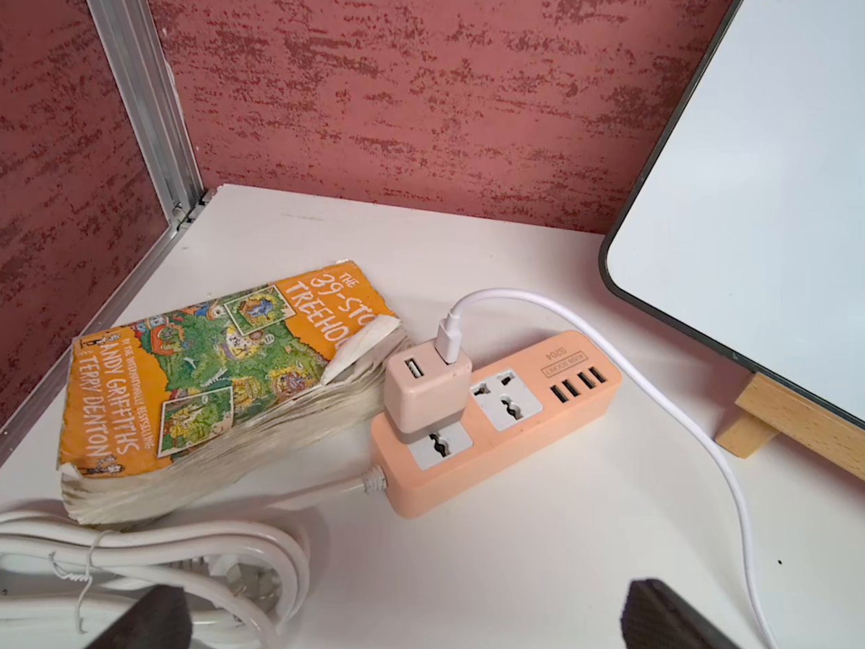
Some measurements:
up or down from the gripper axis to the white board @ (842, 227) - Up
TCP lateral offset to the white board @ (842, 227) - Right 227 millimeters
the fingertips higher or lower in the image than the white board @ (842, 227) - Lower
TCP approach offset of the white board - 176 millimeters
